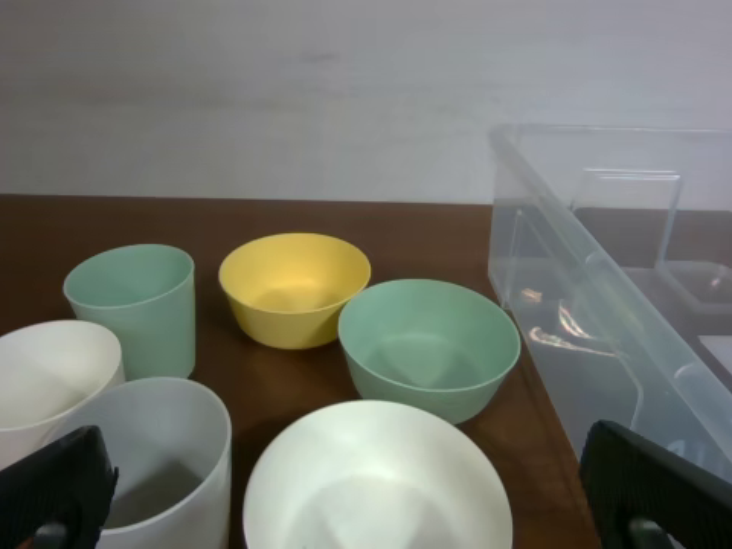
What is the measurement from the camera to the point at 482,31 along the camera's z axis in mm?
528

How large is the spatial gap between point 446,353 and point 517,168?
0.475ft

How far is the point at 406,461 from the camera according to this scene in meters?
0.27

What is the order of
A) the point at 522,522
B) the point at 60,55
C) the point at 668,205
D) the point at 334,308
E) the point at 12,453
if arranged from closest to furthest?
the point at 12,453 → the point at 522,522 → the point at 334,308 → the point at 668,205 → the point at 60,55

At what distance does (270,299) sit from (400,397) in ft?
0.59

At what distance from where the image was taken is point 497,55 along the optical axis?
1.775ft

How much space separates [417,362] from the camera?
1.227 ft

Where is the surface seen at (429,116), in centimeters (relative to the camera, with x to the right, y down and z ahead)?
(7.3, -18.2, 57.4)

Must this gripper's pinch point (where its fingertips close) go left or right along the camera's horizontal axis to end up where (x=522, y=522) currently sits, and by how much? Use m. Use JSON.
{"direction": "right", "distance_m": 0.088}

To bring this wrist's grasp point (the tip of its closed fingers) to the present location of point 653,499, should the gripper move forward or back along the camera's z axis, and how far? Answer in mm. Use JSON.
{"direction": "back", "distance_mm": 19}

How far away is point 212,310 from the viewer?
1.381 ft

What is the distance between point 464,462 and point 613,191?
0.32m

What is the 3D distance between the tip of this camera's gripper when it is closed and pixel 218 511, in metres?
0.15

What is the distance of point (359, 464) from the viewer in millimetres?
272

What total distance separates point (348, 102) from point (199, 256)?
242 millimetres

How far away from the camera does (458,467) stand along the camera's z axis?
0.835 feet

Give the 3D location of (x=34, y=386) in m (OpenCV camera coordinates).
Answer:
(-0.194, 0.065, 0.281)

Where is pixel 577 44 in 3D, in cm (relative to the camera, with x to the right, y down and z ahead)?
(22.7, -24.7, 53.6)

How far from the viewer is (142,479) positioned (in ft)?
0.85

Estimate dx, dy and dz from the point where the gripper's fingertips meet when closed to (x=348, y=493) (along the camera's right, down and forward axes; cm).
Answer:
(-0.6, 8.5, 17.3)

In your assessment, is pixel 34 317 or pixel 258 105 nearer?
pixel 34 317

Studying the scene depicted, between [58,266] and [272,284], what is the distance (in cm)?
22.3

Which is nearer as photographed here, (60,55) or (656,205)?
(656,205)

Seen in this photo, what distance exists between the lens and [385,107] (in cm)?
56.9

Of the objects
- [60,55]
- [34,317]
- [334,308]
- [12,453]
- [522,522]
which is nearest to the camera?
[12,453]

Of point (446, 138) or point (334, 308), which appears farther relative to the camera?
point (446, 138)

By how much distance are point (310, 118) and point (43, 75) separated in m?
0.31
